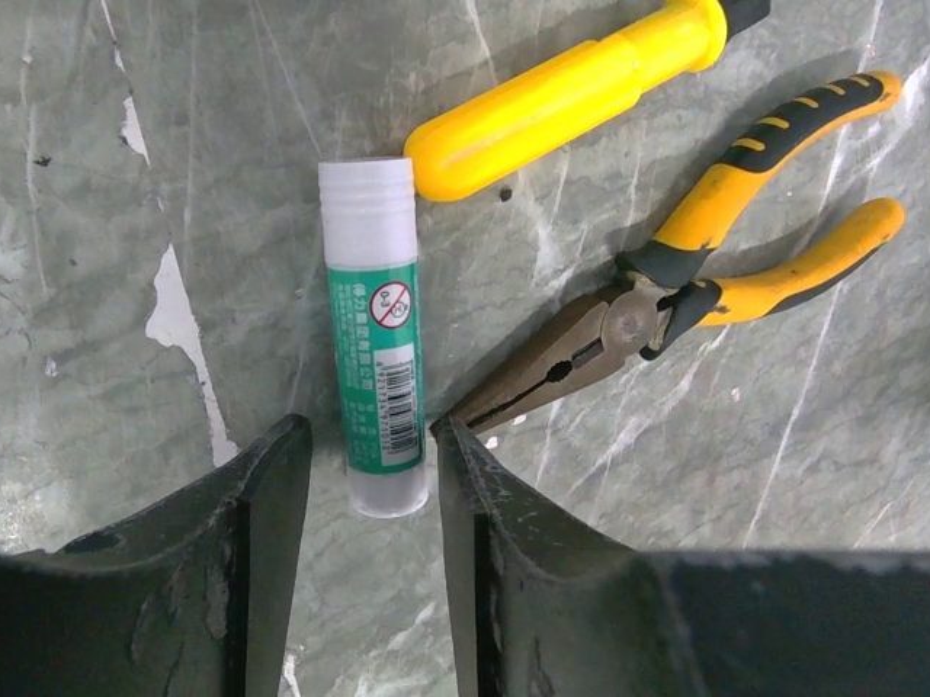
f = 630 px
camera to the glue stick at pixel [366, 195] distance pls
A. 19.9 cm B. 12.5 cm
B.
camera to the yellow screwdriver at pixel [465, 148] distance pls
A. 22.4 cm B. 13.1 cm
B.
how much do we shift the wrist sideways to center the fingers on the yellow screwdriver
Answer in centimetres.
right: 2.0 cm
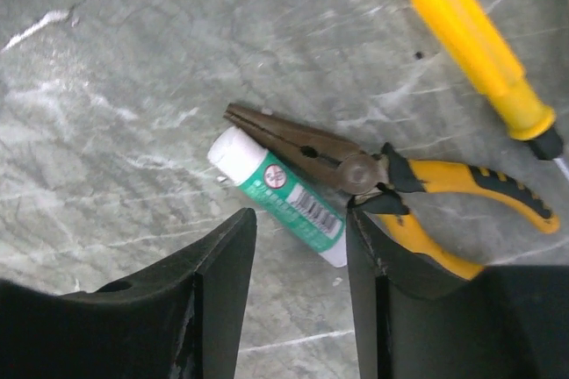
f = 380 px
camera to the glue stick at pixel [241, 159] distance pls
A. 14.7 cm B. 9.1 cm
A.
camera to the yellow screwdriver distance pls
A. 9.9 cm B. 13.9 cm
B.
how much do we shift the wrist sideways to center the fingers on the glue stick
A. left: 2.3 cm B. right: 2.3 cm
A.
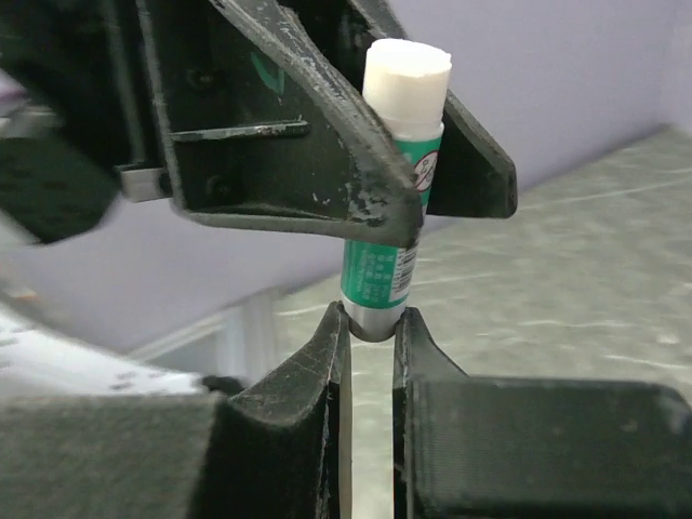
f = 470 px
camera to the glue stick distance pls
A. 9.2 cm B. 4.4 cm
A.
how much do we shift the wrist sideways to center the fingers on the glue stick
Answer in centimetres.
right: 0.7 cm
